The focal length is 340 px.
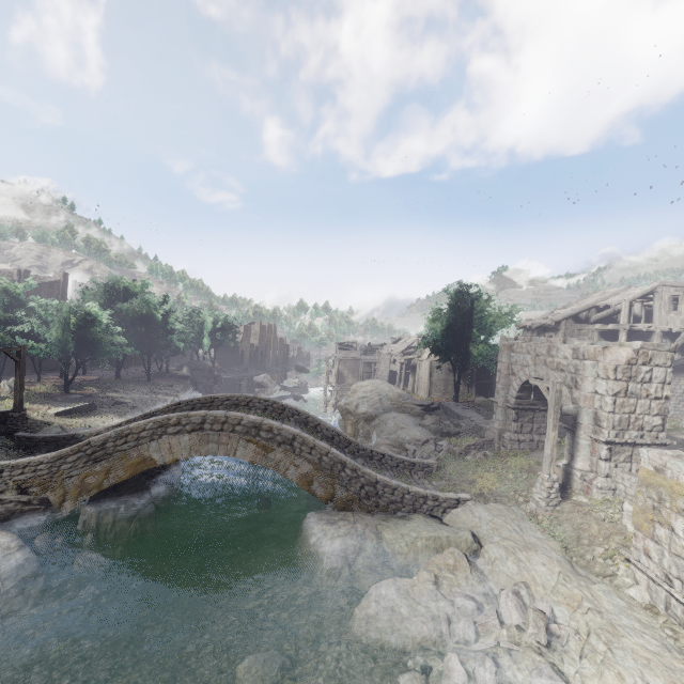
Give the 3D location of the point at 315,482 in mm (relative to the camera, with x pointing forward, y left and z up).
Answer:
(13398, 1026, -5506)

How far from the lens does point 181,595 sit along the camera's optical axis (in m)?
10.5

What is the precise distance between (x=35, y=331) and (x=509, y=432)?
36.4 m

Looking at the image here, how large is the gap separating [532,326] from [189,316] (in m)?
54.3

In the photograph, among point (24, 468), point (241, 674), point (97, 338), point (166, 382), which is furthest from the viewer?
point (166, 382)

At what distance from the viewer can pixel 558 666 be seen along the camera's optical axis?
7570 mm

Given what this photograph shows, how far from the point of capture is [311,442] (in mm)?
13352

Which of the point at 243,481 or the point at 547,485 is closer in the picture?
the point at 547,485

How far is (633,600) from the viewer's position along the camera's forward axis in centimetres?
899

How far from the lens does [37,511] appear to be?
12.1m

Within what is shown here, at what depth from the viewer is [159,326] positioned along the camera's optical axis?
41219 millimetres

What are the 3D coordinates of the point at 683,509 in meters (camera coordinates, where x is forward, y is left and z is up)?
(8.14, -8.13, -3.98)

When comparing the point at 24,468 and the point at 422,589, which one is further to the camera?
the point at 24,468

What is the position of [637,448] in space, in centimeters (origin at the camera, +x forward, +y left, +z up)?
(1313, -1135, -408)

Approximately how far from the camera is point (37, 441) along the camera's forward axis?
52.4ft

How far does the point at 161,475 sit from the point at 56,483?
4.35m

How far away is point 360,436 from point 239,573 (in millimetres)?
18476

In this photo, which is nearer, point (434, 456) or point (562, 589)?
point (562, 589)

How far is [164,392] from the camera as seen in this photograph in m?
38.7

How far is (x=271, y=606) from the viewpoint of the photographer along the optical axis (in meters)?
10.2

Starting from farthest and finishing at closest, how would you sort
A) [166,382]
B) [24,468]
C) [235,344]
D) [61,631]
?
[235,344]
[166,382]
[24,468]
[61,631]

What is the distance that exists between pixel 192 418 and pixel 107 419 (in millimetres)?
17426

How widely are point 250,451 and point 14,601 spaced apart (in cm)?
734
